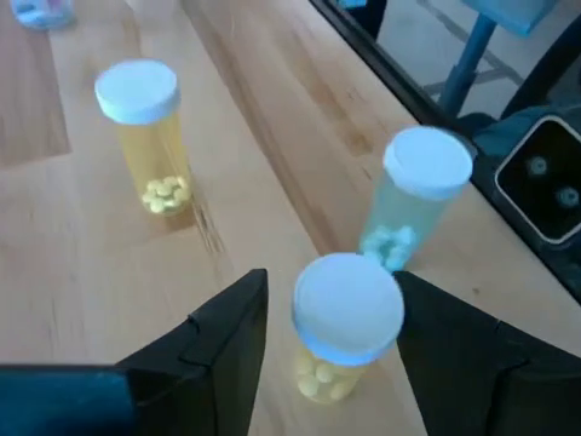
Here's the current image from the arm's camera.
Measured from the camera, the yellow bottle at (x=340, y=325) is 3 inches away.
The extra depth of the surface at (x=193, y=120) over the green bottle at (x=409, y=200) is 3 inches.
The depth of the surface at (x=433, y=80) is 67 inches.
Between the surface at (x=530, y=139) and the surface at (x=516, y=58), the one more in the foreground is the surface at (x=530, y=139).
